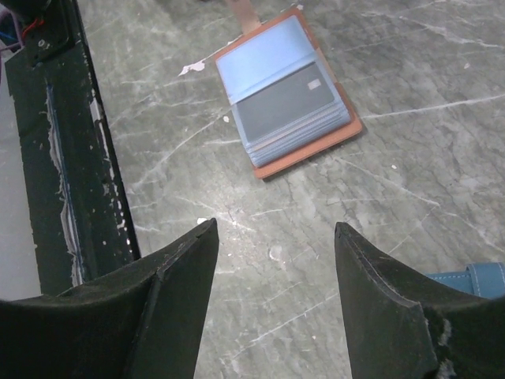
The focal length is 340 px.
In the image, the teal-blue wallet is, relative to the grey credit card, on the right.
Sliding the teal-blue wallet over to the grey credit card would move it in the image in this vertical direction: up.
